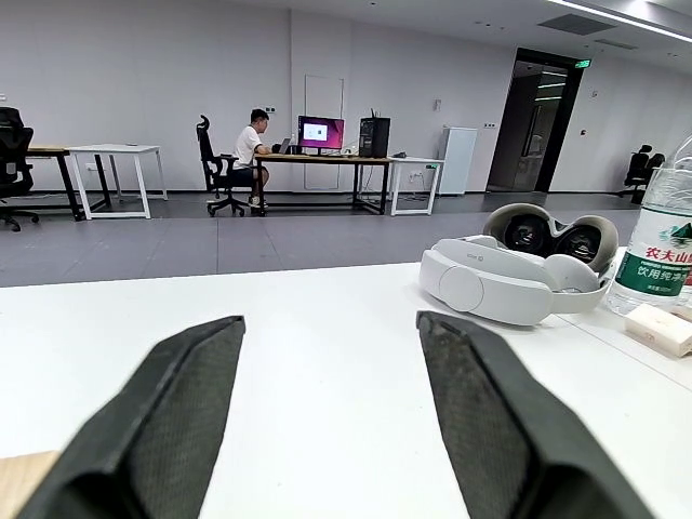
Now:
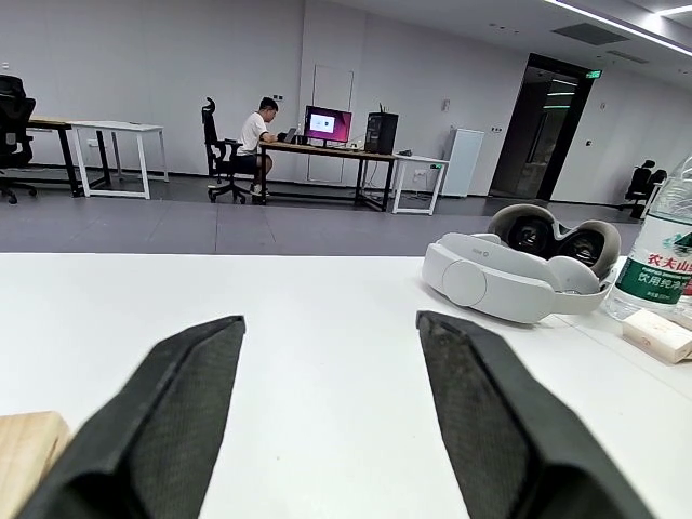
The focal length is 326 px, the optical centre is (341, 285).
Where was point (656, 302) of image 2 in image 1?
[658, 295]
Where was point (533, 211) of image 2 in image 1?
[528, 210]
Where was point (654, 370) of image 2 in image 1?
[659, 365]
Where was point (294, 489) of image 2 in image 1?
[297, 516]
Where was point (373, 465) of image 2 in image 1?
[376, 486]
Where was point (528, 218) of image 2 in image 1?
[523, 217]
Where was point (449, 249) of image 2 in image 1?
[444, 255]
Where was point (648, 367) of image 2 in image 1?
[652, 362]
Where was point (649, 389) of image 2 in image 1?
[654, 386]
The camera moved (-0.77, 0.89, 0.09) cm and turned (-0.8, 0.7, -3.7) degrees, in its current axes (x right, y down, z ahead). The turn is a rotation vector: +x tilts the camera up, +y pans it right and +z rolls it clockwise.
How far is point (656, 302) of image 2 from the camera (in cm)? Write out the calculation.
Match in image 1: (658, 295)
Lens distortion: small
Without the rotation = (658, 295) rotated by (0.8, -0.7, 3.7) degrees = (649, 310)
Parallax in y = 310 - 302 = 8 px, too small to triangulate
Depth ≈ 35.6 cm
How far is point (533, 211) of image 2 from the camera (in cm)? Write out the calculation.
Match in image 1: (528, 210)
Lens distortion: small
Without the rotation = (528, 210) rotated by (0.8, -0.7, 3.7) degrees = (528, 218)
Parallax in y = 218 - 211 = 7 px, too small to triangulate
Depth ≈ 44.2 cm
